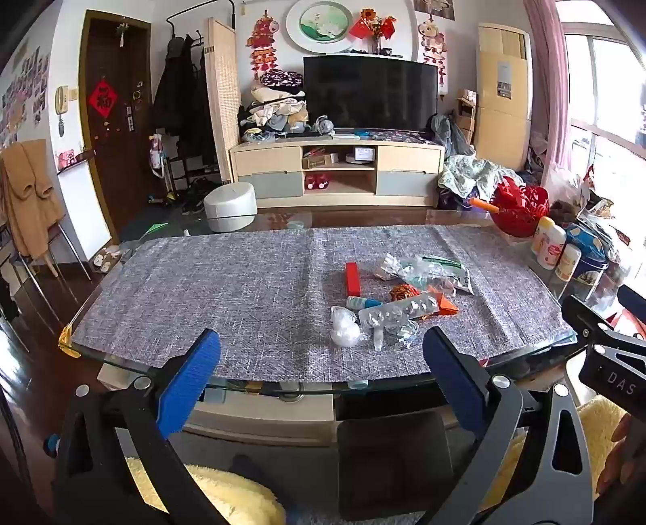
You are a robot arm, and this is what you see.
So which is further, the silver pill blister pack seen at x=398, y=311 or the white-green packet seen at x=440, y=271? Answer: white-green packet
the depth at the grey table mat seen at x=242, y=291? Measure in mm. Answer: 421
how about the red box seen at x=352, y=278, is it farther than 300 mm from the camera
Return a boolean. Answer: true
Which is the far one, the spot at x=403, y=141 or the spot at x=308, y=181? Answer: spot at x=308, y=181
Estimate depth: the spot at x=213, y=173. Measure in mm. Answer: 1851
Depth reading at the spot at x=350, y=295? Measure in mm. Answer: 389
Measured from the camera, is the spot at x=424, y=409 farther than the spot at x=477, y=181? Return a boolean. Answer: false
Checking: how far is the grey table mat seen at x=242, y=291 from the silver pill blister pack seen at x=398, y=311? Measure in mm. Answer: 264
